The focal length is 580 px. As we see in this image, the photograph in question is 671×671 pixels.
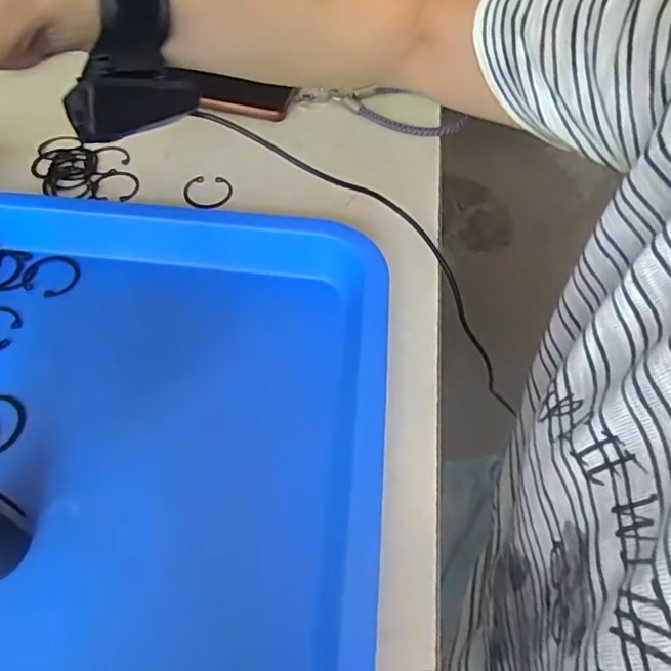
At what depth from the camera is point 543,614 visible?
0.263 m

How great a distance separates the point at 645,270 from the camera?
0.240 metres

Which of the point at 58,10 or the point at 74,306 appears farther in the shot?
the point at 74,306

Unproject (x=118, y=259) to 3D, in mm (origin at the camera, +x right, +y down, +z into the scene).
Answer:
(-149, -52, 384)

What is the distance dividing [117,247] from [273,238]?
0.108 meters

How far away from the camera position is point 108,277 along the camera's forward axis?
0.380 meters

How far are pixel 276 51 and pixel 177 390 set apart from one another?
0.212 metres

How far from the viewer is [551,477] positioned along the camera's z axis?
10.52 inches

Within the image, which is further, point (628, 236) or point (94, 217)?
point (94, 217)

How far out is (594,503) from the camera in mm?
242

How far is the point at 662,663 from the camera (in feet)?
0.627

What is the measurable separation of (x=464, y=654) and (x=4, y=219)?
1.312 ft

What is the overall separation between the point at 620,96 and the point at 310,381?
21.4 cm

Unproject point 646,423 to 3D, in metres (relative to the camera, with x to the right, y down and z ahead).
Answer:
(0.113, 0.031, 0.225)

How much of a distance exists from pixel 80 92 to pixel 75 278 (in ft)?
0.444

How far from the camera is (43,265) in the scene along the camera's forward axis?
0.378 metres

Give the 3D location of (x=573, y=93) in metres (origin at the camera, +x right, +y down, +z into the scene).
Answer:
(0.114, -0.118, 0.283)

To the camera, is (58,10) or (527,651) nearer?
(58,10)

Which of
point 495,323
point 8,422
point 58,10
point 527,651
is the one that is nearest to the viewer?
point 58,10

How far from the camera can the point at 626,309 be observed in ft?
0.820

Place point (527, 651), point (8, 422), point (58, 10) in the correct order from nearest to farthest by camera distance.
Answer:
point (58, 10) → point (527, 651) → point (8, 422)

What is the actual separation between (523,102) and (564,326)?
0.393ft

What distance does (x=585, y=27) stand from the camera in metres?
0.265
